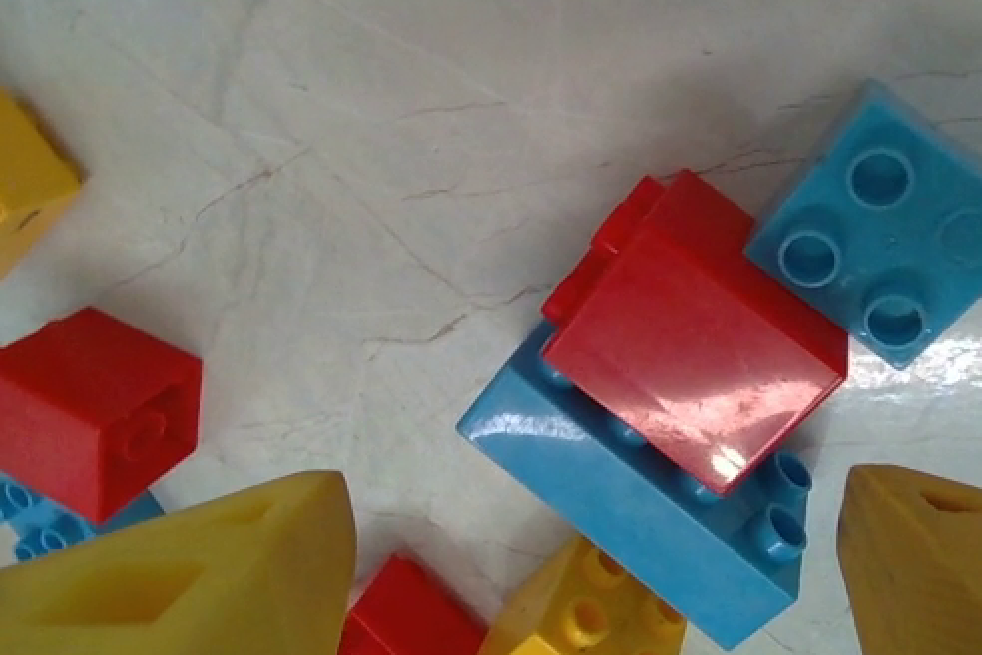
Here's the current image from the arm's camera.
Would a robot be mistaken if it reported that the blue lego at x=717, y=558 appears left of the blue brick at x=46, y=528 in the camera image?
yes
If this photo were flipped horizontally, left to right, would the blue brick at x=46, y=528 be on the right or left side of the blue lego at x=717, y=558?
right
